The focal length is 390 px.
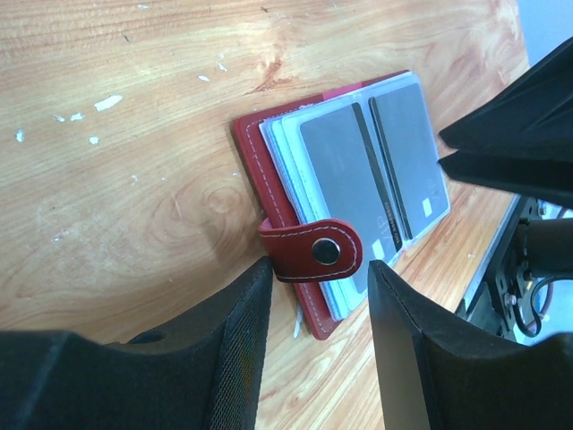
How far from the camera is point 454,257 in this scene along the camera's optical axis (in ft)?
0.957

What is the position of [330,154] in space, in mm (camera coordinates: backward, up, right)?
(-181, 28, 21)

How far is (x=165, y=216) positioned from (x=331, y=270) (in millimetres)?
61

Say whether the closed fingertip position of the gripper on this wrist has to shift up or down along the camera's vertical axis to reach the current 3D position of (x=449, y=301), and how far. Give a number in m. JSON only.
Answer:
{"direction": "down", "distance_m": 0.045}

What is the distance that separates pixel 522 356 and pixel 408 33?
0.916 feet

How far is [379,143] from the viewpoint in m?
0.208

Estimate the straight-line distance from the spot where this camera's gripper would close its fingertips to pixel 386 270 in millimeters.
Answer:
28

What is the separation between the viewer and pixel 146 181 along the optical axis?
0.434 ft

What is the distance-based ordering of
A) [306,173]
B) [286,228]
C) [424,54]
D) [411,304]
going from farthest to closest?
[424,54] → [306,173] → [286,228] → [411,304]

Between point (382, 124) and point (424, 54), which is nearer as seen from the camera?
point (382, 124)

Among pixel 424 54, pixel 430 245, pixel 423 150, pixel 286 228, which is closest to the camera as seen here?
pixel 286 228

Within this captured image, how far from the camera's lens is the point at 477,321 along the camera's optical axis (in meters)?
0.316

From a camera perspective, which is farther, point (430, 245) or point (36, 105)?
point (430, 245)

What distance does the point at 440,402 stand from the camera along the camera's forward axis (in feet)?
0.191

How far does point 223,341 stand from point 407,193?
173 mm

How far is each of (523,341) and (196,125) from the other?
0.392 metres

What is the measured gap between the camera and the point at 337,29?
0.211 metres

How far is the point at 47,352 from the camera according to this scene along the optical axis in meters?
0.035

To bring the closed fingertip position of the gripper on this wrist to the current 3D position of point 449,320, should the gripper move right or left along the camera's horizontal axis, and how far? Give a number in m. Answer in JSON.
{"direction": "right", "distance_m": 0.024}

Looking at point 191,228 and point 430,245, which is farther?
point 430,245

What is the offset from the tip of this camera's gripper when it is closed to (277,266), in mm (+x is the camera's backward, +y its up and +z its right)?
(-6, 0, -17)

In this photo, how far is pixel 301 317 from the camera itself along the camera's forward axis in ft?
0.572

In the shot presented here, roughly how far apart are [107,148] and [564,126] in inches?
6.85

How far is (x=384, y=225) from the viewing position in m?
0.206

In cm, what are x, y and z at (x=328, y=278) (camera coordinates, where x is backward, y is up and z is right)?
(-14.4, -2.4, 1.6)

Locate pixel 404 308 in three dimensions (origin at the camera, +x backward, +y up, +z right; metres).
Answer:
(-0.093, -0.023, 0.029)

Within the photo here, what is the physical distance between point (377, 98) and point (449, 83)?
0.143 meters
